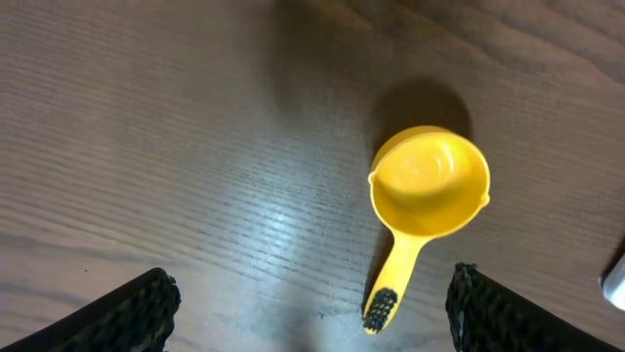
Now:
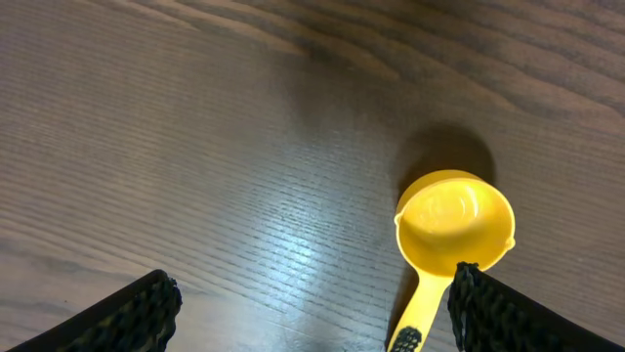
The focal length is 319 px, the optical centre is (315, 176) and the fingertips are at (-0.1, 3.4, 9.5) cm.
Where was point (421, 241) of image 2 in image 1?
[396, 201]
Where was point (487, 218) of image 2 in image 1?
[463, 176]
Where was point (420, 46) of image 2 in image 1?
out of view
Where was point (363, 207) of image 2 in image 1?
[337, 169]
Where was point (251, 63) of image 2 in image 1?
[215, 13]
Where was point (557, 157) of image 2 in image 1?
[532, 113]
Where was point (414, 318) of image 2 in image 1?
[390, 279]
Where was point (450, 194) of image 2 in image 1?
[426, 152]
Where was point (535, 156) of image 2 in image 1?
[511, 112]
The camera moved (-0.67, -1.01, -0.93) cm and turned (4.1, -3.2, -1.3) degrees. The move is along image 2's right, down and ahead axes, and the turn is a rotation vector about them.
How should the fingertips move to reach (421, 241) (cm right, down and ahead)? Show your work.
Match in image 1: (396, 201)
Lens distortion: small
Without the rotation = (396, 201) rotated by (-4.1, 3.2, 1.3) degrees = (415, 227)
Disparity in y = 227 − 241 = -14 px
Pixels from centre = 227 − 176 = 51 px
Depth = (focal length × move down − pixels from centre × move ahead) ÷ disparity = (319 × (-1.01) − 51 × (-0.93)) ÷ (-14) = (-322.19 − (-47.43)) ÷ (-14) = -274.76 ÷ (-14) = 19.6 cm
Right of the camera = (x − centre x) × depth ÷ focal length = (421 − 315) × 19.6 ÷ 319 = 6.5 cm
Down from the camera = (y − centre y) × depth ÷ focal length = (241 − 176) × 19.6 ÷ 319 = 4.0 cm
Offset = (right, down, depth) − fingertips = (6.5, 4.0, 19.6) − (-0.1, 3.4, 9.5) = (6.6, 0.6, 10.1) cm
Between the fingers? no
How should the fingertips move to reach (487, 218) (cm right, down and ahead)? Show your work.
Match in image 1: (463, 176)
Lens distortion: small
Without the rotation = (463, 176) rotated by (-4.1, 3.2, 1.3) degrees = (485, 203)
Disparity in y = 203 − 218 = -15 px
Pixels from centre = 203 − 176 = 27 px
Depth = (focal length × move down − pixels from centre × move ahead) ÷ disparity = (319 × (-1.01) − 27 × (-0.93)) ÷ (-15) = (-322.19 − (-25.11)) ÷ (-15) = -297.08 ÷ (-15) = 19.8 cm
Right of the camera = (x − centre x) × depth ÷ focal length = (487 − 315) × 19.8 ÷ 319 = 10.7 cm
Down from the camera = (y − centre y) × depth ÷ focal length = (218 − 176) × 19.8 ÷ 319 = 2.6 cm
Offset = (right, down, depth) − fingertips = (10.7, 2.6, 19.8) − (-0.1, 3.4, 9.5) = (10.8, -0.8, 10.3) cm
Between the fingers? no
